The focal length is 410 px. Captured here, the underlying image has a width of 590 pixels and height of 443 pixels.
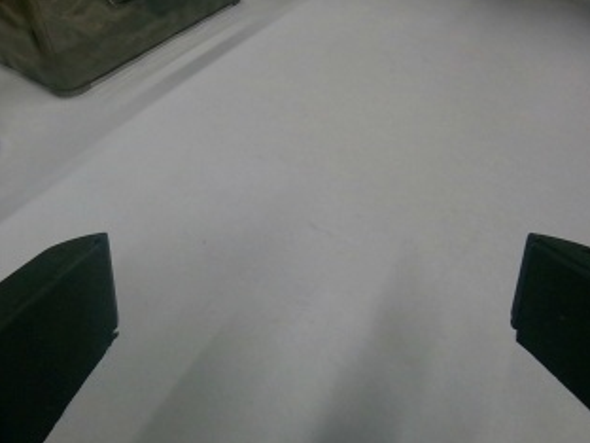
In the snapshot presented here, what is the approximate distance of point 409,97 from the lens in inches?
8.94

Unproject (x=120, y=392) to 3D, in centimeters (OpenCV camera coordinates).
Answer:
(-4.9, 4.8, 11.3)

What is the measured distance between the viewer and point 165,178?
166mm

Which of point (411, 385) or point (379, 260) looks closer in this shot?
point (411, 385)

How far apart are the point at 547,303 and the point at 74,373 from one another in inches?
3.45

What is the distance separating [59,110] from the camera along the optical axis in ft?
0.60

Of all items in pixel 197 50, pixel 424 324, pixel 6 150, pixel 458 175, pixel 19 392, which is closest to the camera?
pixel 19 392

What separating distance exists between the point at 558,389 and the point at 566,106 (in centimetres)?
17.7

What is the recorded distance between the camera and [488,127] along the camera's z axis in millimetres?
218

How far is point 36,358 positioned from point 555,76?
0.31 meters

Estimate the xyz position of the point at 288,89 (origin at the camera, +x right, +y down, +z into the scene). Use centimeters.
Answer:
(-0.4, -7.0, 21.7)

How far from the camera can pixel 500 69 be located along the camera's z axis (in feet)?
0.85

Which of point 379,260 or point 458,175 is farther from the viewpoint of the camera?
point 458,175

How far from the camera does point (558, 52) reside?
285 mm

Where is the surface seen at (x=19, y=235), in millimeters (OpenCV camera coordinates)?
(-98, 5, 140)

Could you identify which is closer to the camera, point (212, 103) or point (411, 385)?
point (411, 385)

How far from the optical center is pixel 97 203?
0.15 m

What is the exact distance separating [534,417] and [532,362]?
0.02 m

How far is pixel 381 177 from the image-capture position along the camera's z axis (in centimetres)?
18.4

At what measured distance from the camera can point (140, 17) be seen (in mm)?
203

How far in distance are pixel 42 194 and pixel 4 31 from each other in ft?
0.28

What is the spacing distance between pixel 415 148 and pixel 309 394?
0.420ft

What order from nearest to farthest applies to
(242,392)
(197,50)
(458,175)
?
(242,392)
(458,175)
(197,50)
